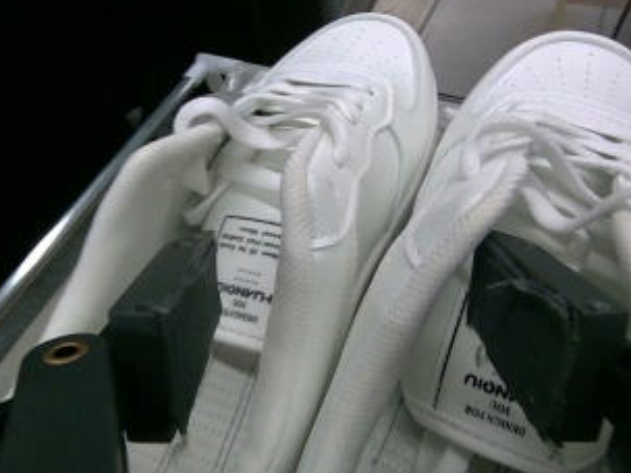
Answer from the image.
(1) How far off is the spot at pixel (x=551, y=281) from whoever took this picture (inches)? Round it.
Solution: The camera is 3 in from the spot at pixel (x=551, y=281).
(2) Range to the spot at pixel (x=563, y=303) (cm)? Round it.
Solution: I'd say 7 cm.
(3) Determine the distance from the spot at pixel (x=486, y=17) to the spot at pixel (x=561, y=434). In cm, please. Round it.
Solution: The distance is about 126 cm.
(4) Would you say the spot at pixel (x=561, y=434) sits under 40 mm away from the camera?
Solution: nope
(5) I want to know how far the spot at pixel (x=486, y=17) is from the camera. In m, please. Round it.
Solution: Maybe 1.13 m.
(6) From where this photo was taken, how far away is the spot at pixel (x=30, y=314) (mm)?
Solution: The spot at pixel (x=30, y=314) sits about 237 mm away.
